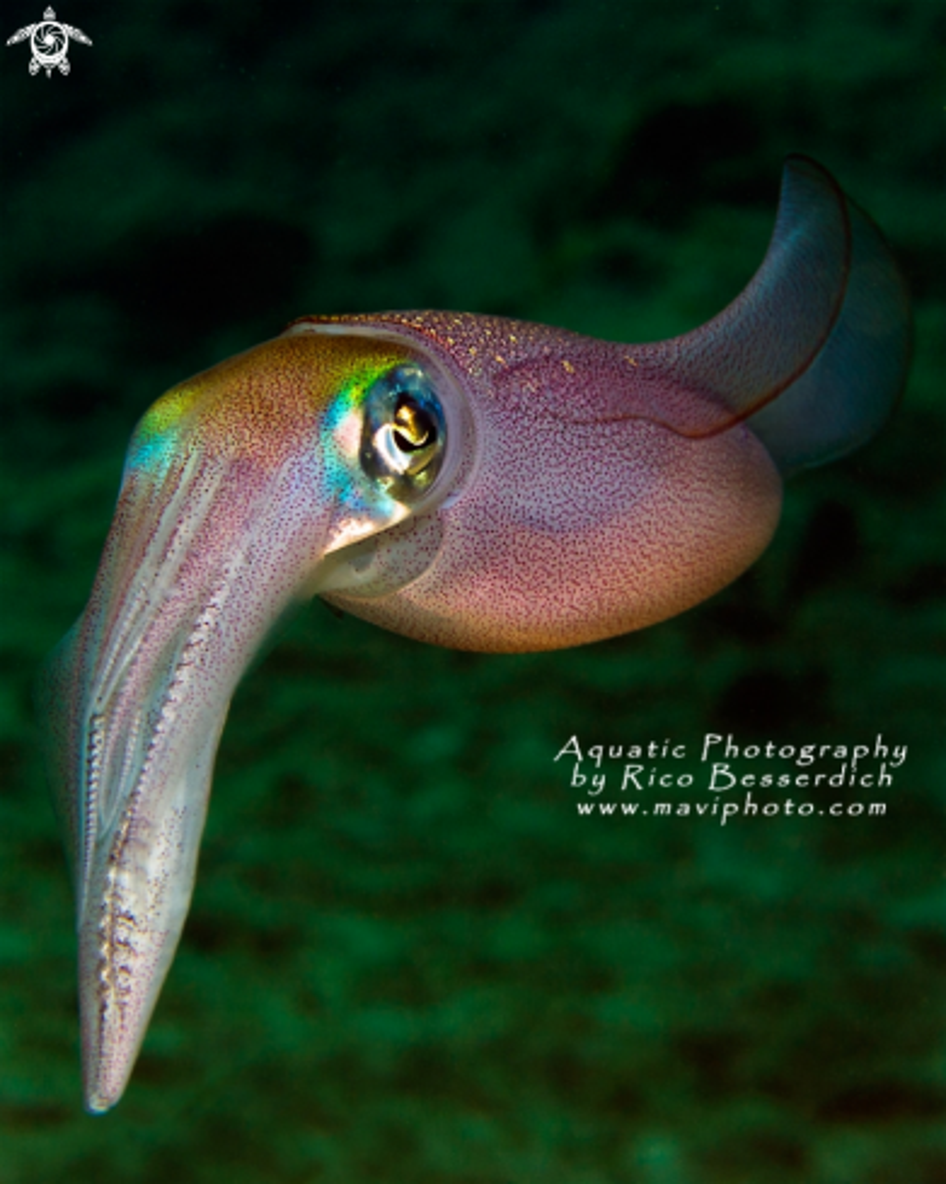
What is the Euclidean distance between the squid at pixel 427,533 and the point at 492,592? A rough figure will do. Write numbers in words. nineteen millimetres
Verify: the point at 492,592 has smaller depth from the camera than the point at 867,638. (Y/N) Y
Say how far the point at 695,473 is from the point at 867,638. A rough figure will do. Write numbers in words. seventy-nine millimetres
